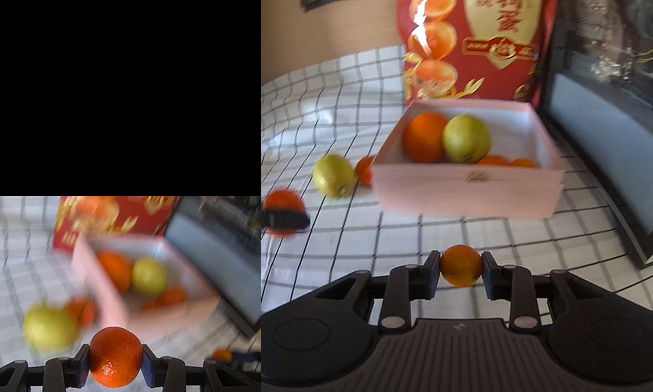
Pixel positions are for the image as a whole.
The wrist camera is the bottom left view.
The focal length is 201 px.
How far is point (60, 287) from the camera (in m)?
0.333
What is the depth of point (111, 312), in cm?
25.7
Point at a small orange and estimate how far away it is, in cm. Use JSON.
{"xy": [115, 357], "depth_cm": 12.4}
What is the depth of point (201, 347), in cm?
31.8
